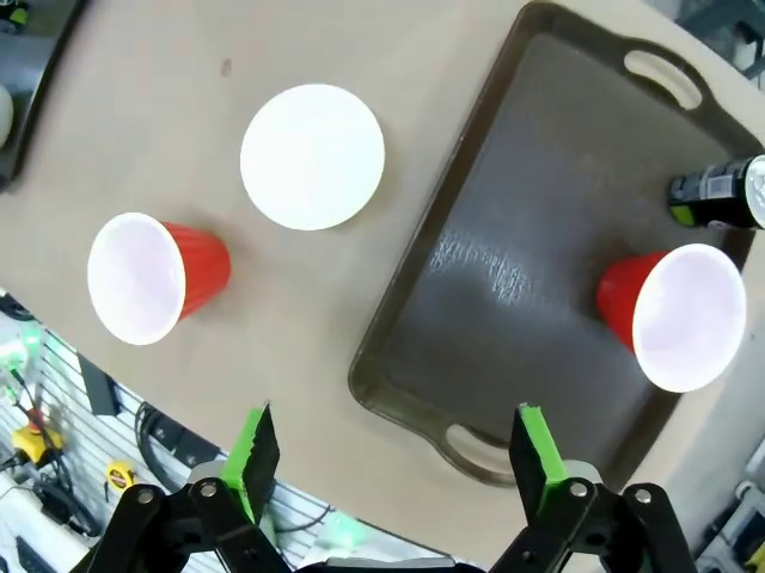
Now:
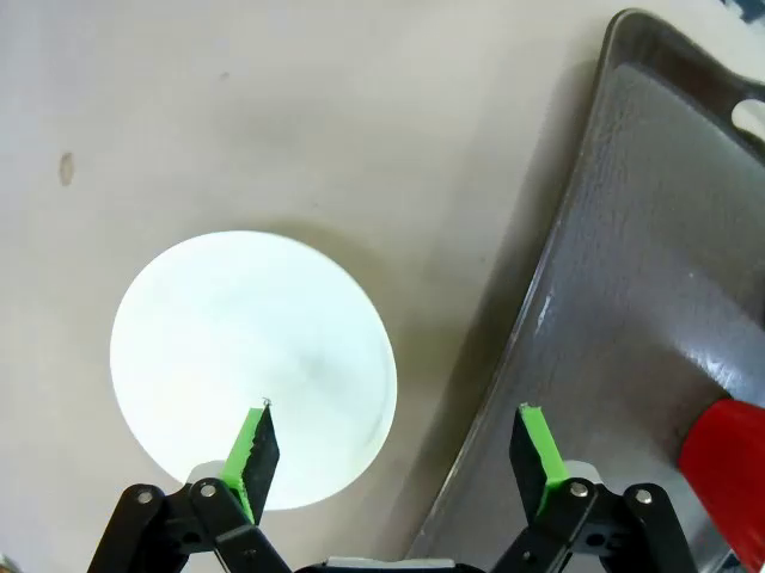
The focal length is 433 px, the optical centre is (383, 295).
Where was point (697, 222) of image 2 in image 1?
[591, 126]
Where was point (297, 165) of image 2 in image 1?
[353, 76]
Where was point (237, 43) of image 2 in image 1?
[330, 17]
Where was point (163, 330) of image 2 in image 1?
[276, 126]
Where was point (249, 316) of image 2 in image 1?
[318, 122]
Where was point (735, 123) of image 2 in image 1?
[629, 69]
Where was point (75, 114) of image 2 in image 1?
[236, 41]
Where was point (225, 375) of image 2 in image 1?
[301, 150]
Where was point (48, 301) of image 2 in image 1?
[196, 138]
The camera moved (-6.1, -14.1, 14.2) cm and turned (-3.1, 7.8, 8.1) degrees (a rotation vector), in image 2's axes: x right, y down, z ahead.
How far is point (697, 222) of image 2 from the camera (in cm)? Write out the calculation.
Match in image 1: (591, 126)
Lens distortion: too large to triangulate
Depth by eye ≈ 18.8 cm
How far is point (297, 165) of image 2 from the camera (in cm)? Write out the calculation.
Match in image 1: (353, 76)
Lens distortion: too large to triangulate
Depth by eye ≈ 18.0 cm
